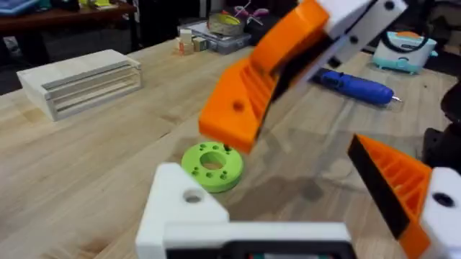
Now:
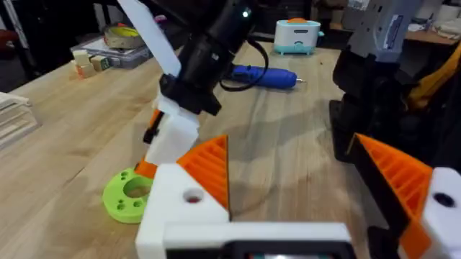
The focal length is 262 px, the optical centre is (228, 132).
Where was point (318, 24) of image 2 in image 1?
[433, 43]
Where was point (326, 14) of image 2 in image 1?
[444, 33]
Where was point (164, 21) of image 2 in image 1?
[265, 15]
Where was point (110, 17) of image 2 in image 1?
[211, 5]
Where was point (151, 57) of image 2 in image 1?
[245, 46]
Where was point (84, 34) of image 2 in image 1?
[185, 18]
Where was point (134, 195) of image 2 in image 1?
[208, 166]
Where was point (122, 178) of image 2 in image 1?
[201, 148]
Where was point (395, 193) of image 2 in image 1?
on the gripper
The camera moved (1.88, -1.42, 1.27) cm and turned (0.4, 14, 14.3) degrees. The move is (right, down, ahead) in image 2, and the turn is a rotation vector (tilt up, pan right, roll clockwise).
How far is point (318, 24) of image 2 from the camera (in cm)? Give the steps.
Match in image 1: (433, 43)
Lens distortion: small
With the camera's turn undone = (433, 43) rotated by (-0.4, -14, -14.3) degrees = (322, 22)
Shift in x = 322 − 318 = 4 px, too small to triangulate
Depth ≈ 81.3 cm
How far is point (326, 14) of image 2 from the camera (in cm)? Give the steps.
Match in image 1: (444, 33)
Lens distortion: small
With the camera's turn undone = (444, 33) rotated by (-0.4, -14, -14.3) degrees = (328, 12)
Shift in x = 328 − 326 = 2 px, too small to triangulate
Depth ≈ 226.4 cm
